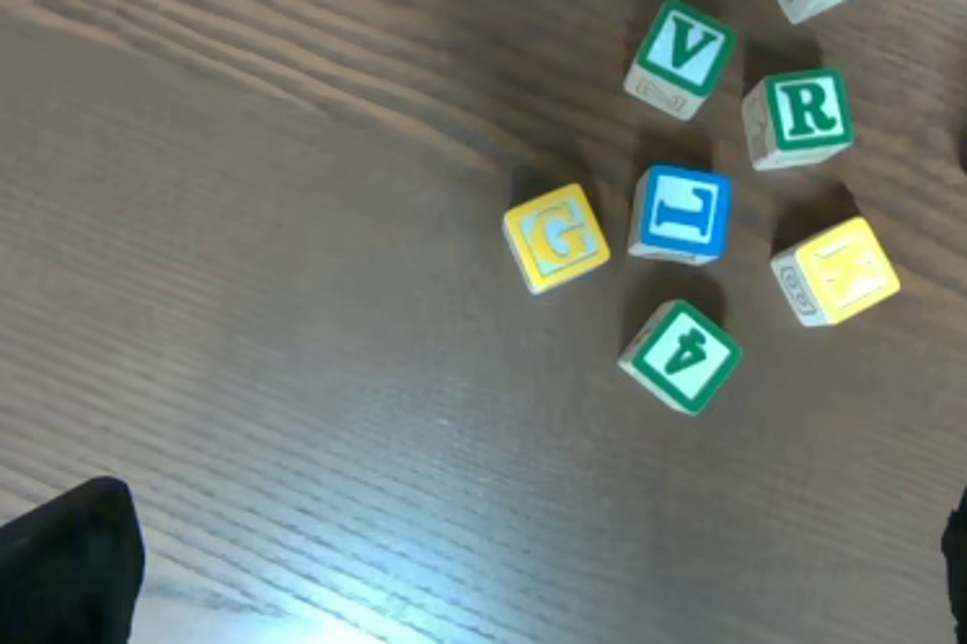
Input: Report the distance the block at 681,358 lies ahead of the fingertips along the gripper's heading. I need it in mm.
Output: 176 mm
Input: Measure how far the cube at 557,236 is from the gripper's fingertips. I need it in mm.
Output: 207 mm
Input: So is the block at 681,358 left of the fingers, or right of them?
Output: right
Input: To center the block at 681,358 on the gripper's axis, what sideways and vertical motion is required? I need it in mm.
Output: 51 mm right, 97 mm down
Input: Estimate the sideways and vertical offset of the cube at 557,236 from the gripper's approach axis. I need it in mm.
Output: 8 mm right, 60 mm down
